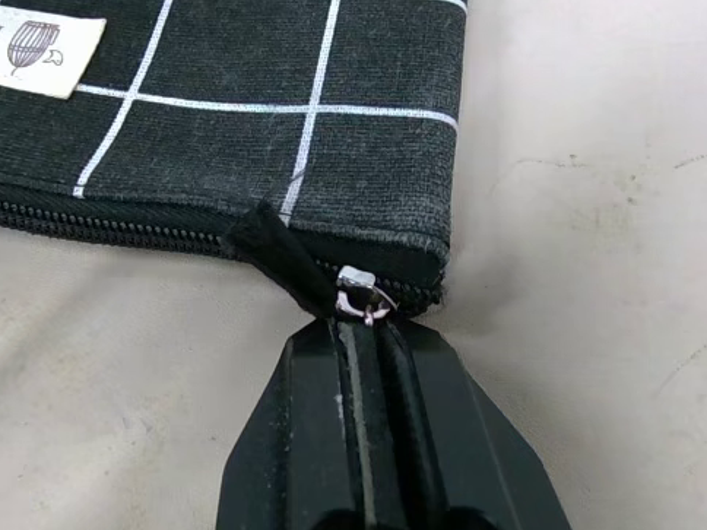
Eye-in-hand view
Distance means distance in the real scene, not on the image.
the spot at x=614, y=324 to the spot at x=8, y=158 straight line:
11.5cm
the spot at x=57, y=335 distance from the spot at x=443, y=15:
10.2cm
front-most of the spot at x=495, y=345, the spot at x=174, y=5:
The spot at x=495, y=345
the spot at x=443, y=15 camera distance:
12.6cm
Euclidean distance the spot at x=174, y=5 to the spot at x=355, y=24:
4.2cm
